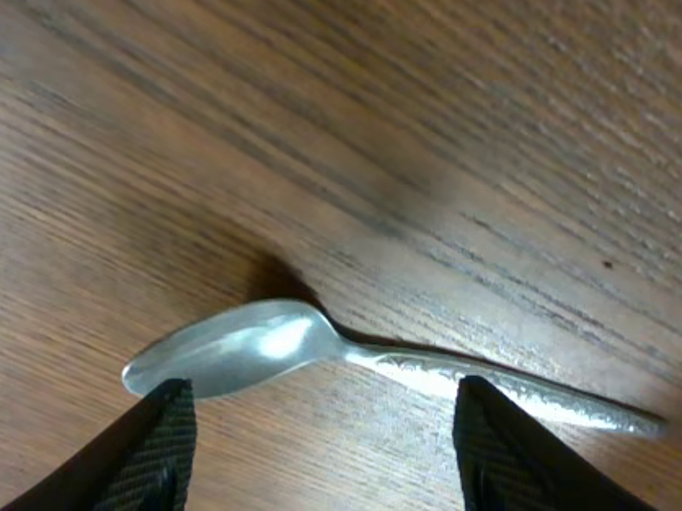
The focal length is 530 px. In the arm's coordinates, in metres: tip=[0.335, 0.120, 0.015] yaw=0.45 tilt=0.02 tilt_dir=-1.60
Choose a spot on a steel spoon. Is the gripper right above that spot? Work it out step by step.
Steel spoon: at (258, 340)
Where the gripper would land: (326, 321)
Error right in the picture: about -0.014 m
Error up in the picture: about -0.004 m
Picture right, in the arm's axes = (cos(yaw), sin(yaw)) = (cos(0.45), sin(0.45)) = (0.900, 0.435)
Picture up, in the arm's axes = (-sin(yaw), cos(yaw)) = (-0.435, 0.900)
Move = error right * picture right + error up * picture up = -0.014 * (0.900, 0.435) + (-0.004) * (-0.435, 0.900) = (-0.011, -0.010) m
New position = tip + move = (0.335, 0.120) + (-0.011, -0.010) = (0.324, 0.110) m
Distance to move = sqrt((-0.011)^2 + (-0.010)^2) = 0.015 m
Lined up (within 0.02 m)? 0.015 < 0.02, so yes
